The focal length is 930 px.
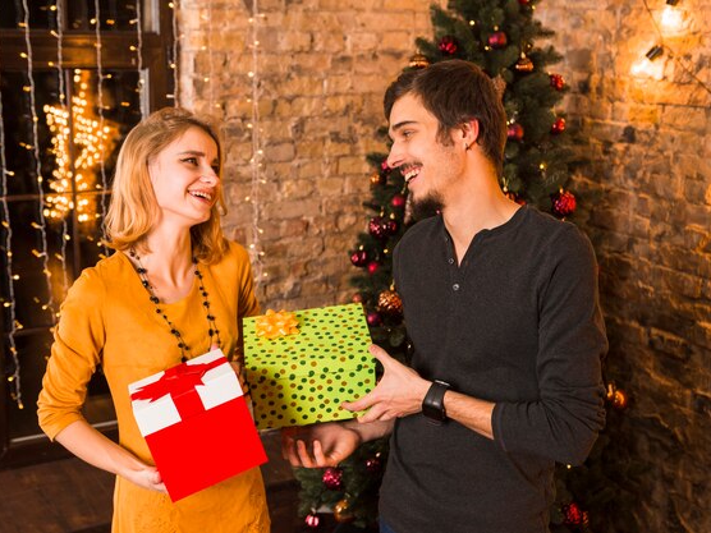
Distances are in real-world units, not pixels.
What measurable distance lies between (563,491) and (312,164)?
221 centimetres

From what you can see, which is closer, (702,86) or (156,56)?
(702,86)

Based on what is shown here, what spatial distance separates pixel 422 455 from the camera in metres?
2.03

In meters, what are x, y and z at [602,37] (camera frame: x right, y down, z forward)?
(1.12, -1.04, 4.23)

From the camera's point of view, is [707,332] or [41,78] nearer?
[707,332]

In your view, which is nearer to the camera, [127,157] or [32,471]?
[127,157]

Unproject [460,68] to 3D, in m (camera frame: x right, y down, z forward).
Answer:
(0.23, -0.43, 2.04)

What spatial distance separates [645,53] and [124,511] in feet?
9.44

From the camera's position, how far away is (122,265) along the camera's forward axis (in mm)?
2312

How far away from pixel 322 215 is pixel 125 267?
8.92 feet

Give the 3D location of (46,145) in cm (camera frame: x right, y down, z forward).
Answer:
(-149, -59, 449)

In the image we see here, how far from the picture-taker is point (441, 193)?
6.68ft

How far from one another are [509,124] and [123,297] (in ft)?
5.88

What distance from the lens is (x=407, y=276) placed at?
2.15 m

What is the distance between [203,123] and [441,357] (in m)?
0.92

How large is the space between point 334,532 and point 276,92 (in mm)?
2212

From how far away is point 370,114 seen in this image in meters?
4.98

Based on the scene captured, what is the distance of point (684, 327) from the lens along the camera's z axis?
3.79m

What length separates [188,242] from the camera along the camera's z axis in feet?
7.99

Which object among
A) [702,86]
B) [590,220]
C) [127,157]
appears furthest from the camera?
[590,220]

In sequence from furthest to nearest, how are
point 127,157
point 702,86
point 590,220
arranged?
point 590,220
point 702,86
point 127,157

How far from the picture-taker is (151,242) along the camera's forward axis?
2370mm

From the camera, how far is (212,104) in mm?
4565
